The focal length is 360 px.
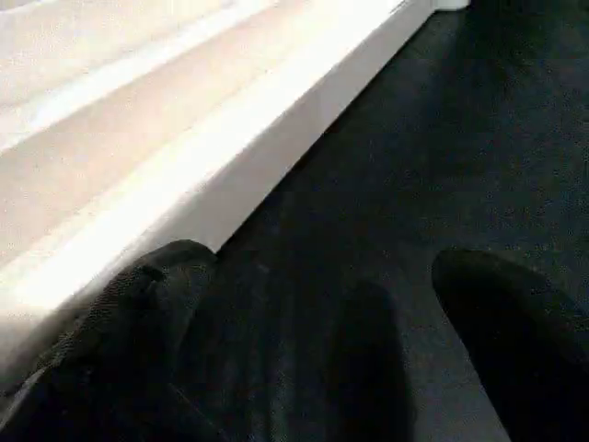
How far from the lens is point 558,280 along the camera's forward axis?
0.15 metres

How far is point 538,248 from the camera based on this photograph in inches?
6.30

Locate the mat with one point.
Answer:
(443, 138)
